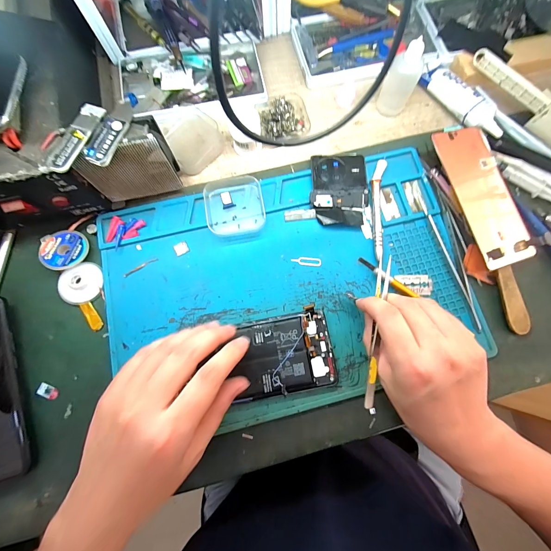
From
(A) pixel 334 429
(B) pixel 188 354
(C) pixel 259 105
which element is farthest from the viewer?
(C) pixel 259 105

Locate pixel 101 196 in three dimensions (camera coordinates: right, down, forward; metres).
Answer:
(-0.180, -0.082, 0.290)

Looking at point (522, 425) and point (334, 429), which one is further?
point (522, 425)

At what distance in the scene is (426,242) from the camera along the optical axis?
304mm

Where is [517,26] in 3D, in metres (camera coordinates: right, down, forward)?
(0.334, -0.342, 0.359)

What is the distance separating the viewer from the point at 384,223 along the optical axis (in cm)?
30.8

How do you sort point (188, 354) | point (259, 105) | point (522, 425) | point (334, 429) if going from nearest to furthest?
point (188, 354) < point (334, 429) < point (259, 105) < point (522, 425)

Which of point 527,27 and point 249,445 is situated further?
point 527,27

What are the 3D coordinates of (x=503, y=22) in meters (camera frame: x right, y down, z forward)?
(0.316, -0.351, 0.363)

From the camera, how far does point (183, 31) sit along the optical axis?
0.34 m

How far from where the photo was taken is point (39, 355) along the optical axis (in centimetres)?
28.4

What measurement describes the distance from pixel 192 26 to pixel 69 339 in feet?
1.34

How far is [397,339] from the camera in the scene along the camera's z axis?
0.21 meters

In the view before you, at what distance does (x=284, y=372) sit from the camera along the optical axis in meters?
0.27

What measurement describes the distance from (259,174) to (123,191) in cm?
14.8

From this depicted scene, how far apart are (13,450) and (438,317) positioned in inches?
15.66

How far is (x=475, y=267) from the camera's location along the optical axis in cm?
29.4

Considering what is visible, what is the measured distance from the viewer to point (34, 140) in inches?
9.44

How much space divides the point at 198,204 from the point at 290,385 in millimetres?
217

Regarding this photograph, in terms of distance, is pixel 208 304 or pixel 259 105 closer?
pixel 208 304

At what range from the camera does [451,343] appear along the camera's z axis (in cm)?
20.7

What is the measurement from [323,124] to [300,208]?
4.68 inches

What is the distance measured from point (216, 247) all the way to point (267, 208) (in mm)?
71
